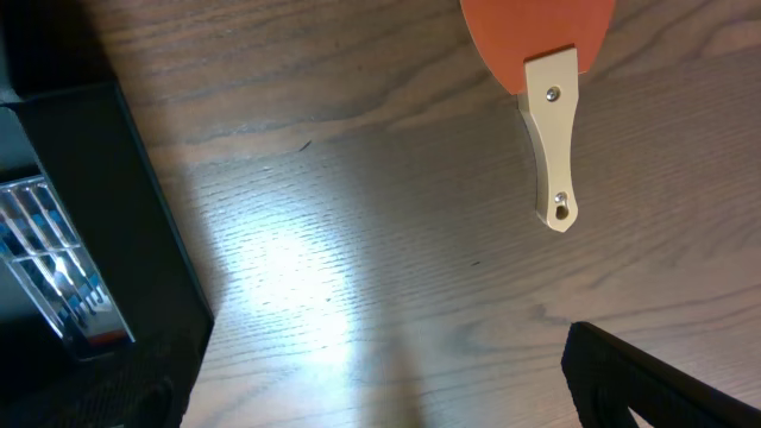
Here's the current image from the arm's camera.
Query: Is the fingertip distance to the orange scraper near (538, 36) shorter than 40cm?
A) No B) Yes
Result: B) Yes
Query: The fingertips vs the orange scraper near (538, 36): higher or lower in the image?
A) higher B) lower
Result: B) lower
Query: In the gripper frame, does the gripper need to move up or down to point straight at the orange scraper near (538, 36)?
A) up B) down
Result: A) up
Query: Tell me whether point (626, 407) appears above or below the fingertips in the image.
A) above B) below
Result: B) below
